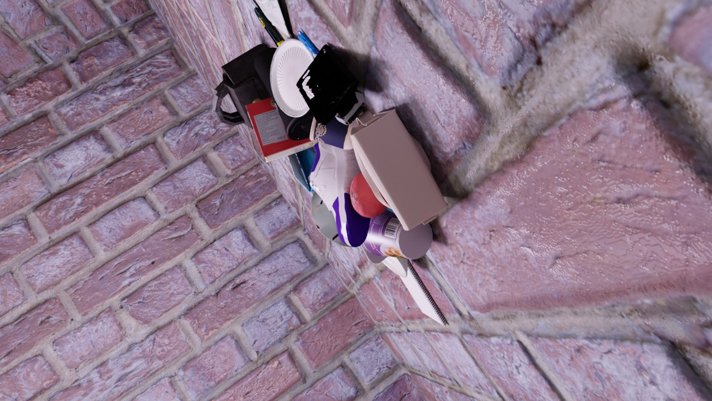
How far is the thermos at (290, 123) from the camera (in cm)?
116.3
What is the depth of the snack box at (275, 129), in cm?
121.3
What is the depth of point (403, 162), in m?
0.81
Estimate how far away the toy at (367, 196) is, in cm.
96.5
